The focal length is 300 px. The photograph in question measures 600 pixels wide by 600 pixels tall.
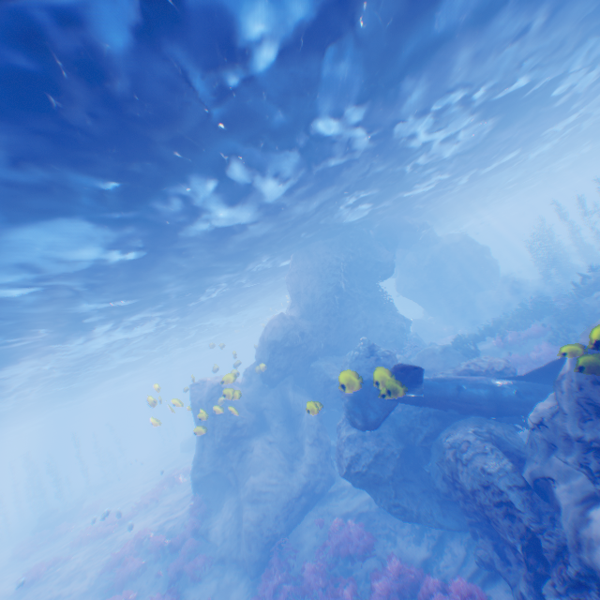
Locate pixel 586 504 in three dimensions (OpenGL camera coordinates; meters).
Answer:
(5.56, -3.98, -5.83)

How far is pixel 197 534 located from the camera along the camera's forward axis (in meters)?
15.5

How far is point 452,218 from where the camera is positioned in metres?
39.2

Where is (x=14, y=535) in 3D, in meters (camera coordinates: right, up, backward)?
(-32.20, -26.60, -33.84)

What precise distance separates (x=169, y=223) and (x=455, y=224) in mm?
44235

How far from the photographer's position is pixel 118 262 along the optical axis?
13125 millimetres

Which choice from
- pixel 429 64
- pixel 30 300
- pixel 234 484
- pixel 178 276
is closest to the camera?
pixel 429 64

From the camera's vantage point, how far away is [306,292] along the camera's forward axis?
20938 millimetres

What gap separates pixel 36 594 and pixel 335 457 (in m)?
18.4

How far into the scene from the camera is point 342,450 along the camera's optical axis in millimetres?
11750

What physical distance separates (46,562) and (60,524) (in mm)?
10412

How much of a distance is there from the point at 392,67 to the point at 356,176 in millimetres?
6107

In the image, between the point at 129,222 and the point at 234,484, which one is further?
the point at 234,484

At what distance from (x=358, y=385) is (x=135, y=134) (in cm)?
847

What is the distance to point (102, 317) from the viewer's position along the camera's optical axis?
1844 cm

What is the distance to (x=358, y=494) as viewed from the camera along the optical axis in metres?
13.9

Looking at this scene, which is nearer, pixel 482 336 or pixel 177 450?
pixel 482 336

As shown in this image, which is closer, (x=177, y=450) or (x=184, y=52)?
(x=184, y=52)

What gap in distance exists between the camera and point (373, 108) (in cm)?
1066

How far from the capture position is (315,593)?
428 inches

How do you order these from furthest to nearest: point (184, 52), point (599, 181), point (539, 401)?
point (599, 181)
point (539, 401)
point (184, 52)

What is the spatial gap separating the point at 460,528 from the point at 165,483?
78.8ft

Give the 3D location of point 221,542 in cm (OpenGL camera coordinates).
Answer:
(-370, -1147, -1420)
